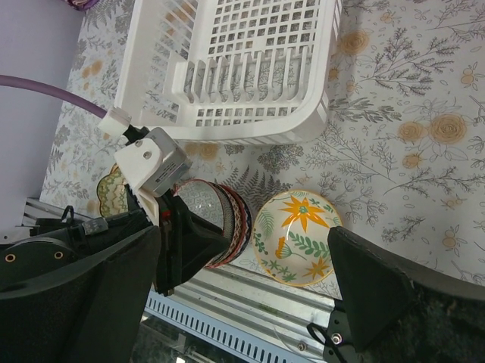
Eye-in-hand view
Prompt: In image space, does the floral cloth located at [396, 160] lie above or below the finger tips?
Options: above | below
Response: above

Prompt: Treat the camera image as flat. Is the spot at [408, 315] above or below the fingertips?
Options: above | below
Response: below

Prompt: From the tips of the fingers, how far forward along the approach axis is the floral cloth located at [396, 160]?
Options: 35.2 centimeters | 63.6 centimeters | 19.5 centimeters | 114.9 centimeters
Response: 19.5 centimeters

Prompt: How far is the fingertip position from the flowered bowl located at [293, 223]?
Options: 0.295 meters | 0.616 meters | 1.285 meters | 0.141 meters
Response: 0.295 meters

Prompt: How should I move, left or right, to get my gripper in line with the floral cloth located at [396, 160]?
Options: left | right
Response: right

